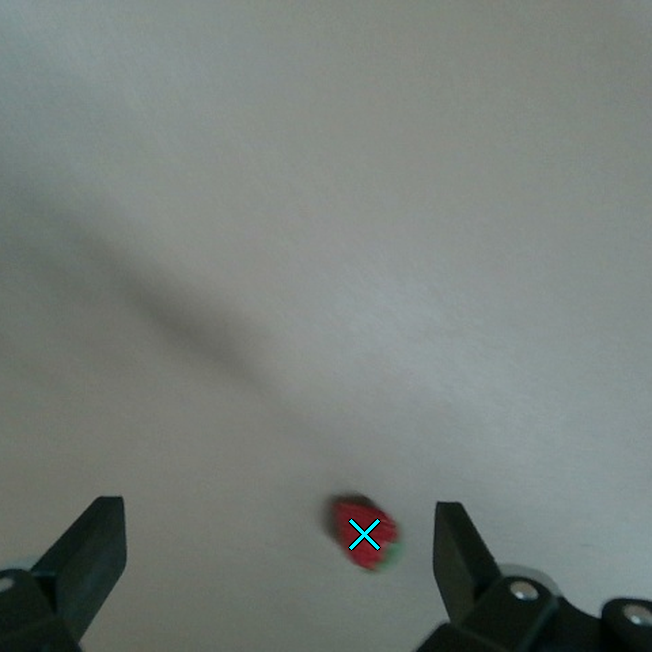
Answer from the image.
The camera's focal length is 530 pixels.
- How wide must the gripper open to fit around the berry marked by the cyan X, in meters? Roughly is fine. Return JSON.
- {"estimate_m": 0.03}
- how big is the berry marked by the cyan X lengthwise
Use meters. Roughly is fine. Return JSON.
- {"estimate_m": 0.04}
